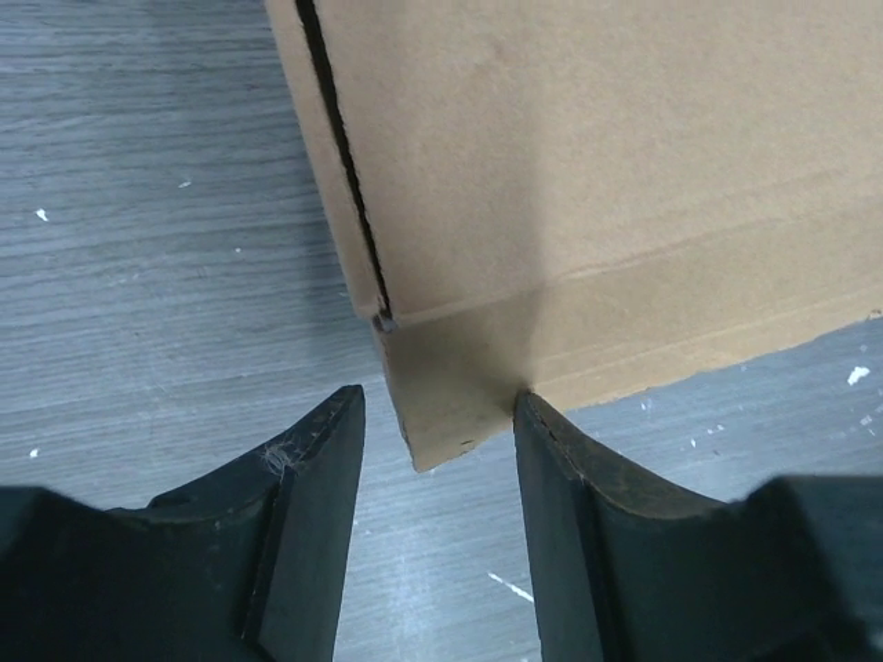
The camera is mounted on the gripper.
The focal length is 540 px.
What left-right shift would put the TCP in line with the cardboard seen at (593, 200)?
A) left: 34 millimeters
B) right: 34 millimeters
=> B)
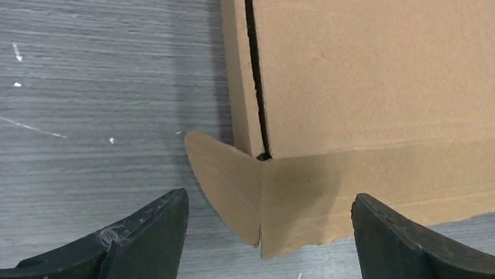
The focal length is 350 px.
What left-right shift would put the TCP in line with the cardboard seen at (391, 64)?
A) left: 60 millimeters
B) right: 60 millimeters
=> B)
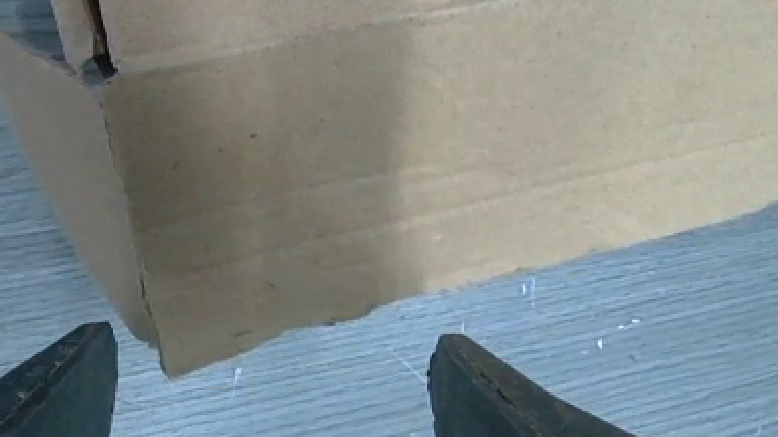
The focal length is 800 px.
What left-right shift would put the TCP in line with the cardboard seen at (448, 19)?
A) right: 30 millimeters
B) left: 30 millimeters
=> A)
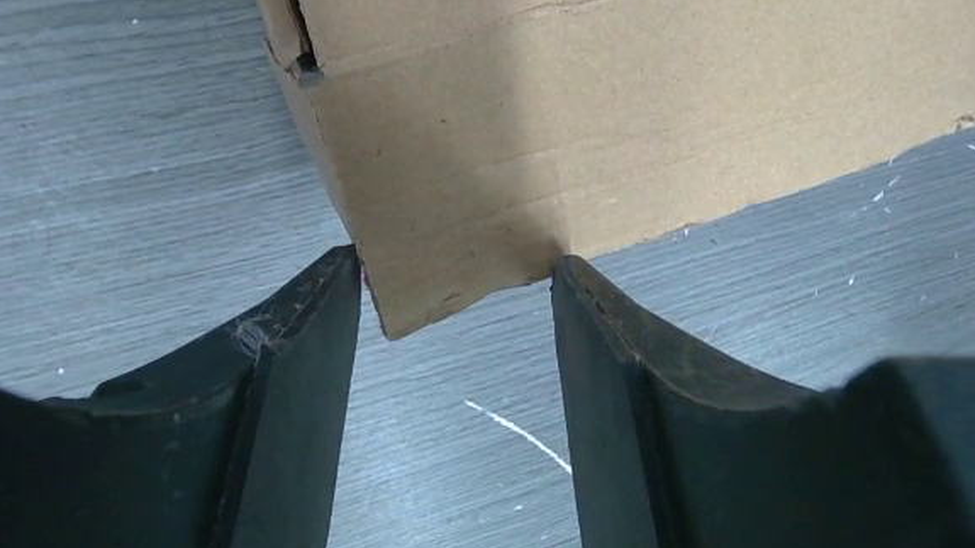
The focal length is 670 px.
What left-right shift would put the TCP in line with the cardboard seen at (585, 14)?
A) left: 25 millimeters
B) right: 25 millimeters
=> B)
